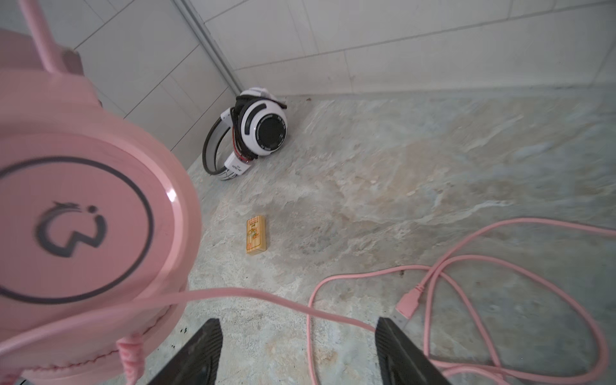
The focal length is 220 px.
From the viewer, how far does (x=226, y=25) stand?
1.773 feet

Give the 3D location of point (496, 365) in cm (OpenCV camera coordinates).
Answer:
(16.3, 12.0, 17.6)

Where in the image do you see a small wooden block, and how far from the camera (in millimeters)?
(255,235), 348 millimeters

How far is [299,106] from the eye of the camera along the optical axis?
517 mm

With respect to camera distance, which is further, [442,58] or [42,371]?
[442,58]

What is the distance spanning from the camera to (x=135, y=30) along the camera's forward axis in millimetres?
512

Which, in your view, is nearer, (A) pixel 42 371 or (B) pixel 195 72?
(A) pixel 42 371

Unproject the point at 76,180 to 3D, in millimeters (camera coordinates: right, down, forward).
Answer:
(-90, -11, 88)

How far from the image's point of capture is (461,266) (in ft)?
0.722

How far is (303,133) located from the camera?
0.456m

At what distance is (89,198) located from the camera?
91mm

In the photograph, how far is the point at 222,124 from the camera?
20.97 inches

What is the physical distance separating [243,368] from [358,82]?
50.7 cm

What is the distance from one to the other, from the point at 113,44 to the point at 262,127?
41.8 cm

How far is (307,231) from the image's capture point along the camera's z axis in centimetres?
32.5

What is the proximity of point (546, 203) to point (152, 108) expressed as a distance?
76.6cm

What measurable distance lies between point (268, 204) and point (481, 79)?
1.254ft

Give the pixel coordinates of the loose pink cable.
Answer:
[267, 299]

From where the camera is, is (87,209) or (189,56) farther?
(189,56)
